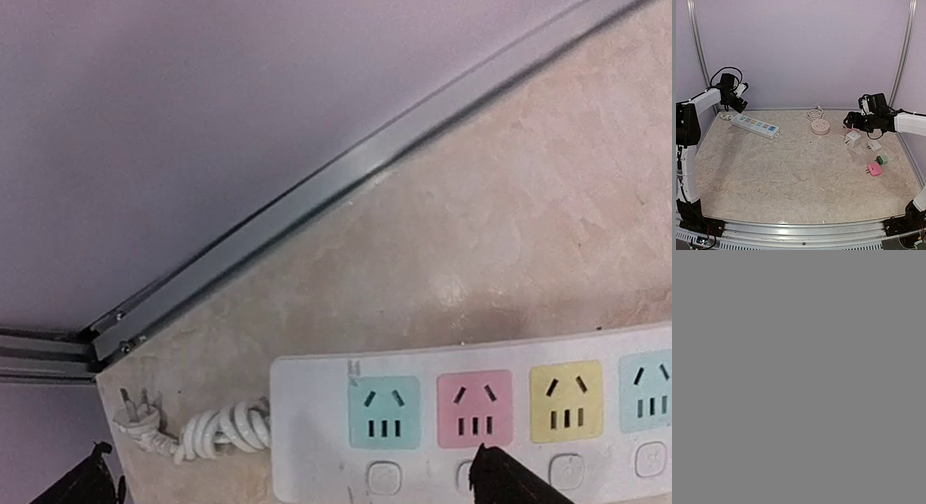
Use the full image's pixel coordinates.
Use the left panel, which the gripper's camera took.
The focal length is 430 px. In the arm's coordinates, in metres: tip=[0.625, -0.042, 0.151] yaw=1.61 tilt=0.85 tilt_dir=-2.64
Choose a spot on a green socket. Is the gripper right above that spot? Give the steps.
Green socket: pixel (384, 411)
Spot straight below the gripper: (393, 432)
Error right in the picture ≈ -0.005 m
Error up in the picture ≈ 0.010 m
Picture right, in the arm's axes = (cos(yaw), sin(yaw)) = (cos(1.61), sin(1.61)) = (-0.039, 0.999)
Picture up, in the arm's axes = (-sin(yaw), cos(yaw)) = (-0.999, -0.039)
Move = error right × picture right + error up × picture up = -0.005 × (-0.039, 0.999) + 0.010 × (-0.999, -0.039) = (-0.010, -0.005) m
New position = tip + move = (0.625, -0.042) + (-0.010, -0.005) = (0.615, -0.047) m
Distance to move = √((-0.010)² + (-0.005)²) = 0.011 m
Lined up (within 0.02 m)? 0.011 < 0.02, so yes
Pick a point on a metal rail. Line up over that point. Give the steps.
Metal rail: pixel (383, 160)
Spot straight below the gripper: (393, 432)
Error right in the picture ≈ -0.001 m
Error up in the picture ≈ 0.152 m
Picture right, in the arm's axes = (cos(yaw), sin(yaw)) = (cos(1.61), sin(1.61)) = (-0.039, 0.999)
Picture up, in the arm's axes = (-sin(yaw), cos(yaw)) = (-0.999, -0.039)
Move = error right × picture right + error up × picture up = -0.001 × (-0.039, 0.999) + 0.152 × (-0.999, -0.039) = (-0.152, -0.007) m
New position = tip + move = (0.625, -0.042) + (-0.152, -0.007) = (0.473, -0.049) m
Distance to move = √((-0.152)² + (-0.007)²) = 0.152 m
Lined up already (within 0.02 m)? 0.152 ≥ 0.02, so no
